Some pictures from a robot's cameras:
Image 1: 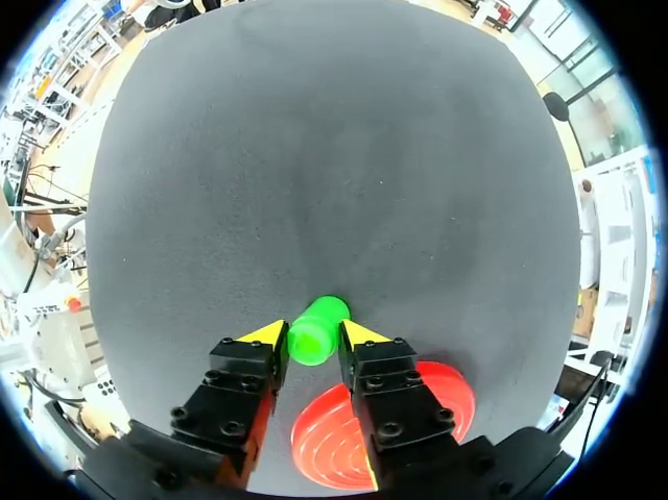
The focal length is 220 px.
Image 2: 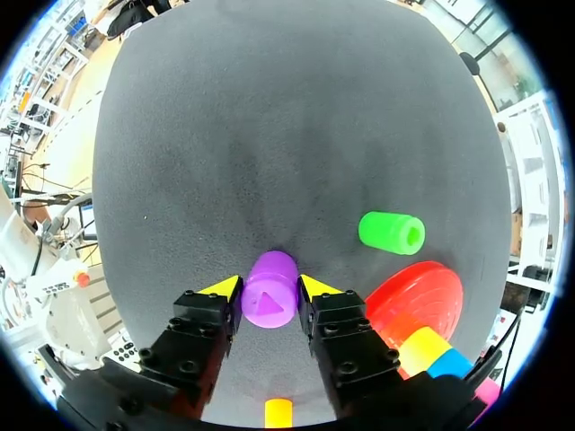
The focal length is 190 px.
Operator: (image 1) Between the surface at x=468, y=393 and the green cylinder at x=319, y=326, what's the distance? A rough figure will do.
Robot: 148 millimetres
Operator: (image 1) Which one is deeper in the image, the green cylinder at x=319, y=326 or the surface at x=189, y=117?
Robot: the surface at x=189, y=117
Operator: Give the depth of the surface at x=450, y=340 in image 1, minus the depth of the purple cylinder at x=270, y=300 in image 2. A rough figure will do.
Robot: 60 millimetres
